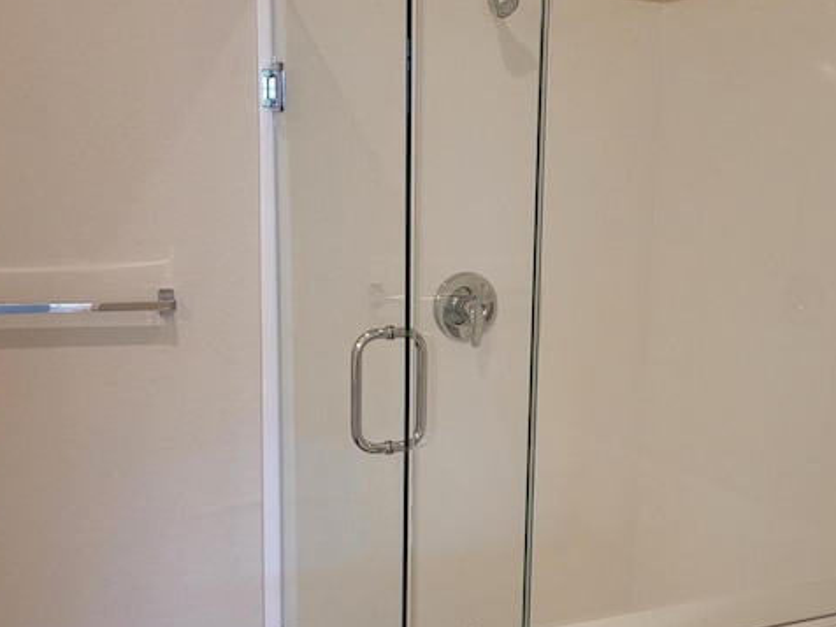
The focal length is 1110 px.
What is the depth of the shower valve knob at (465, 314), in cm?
173.0
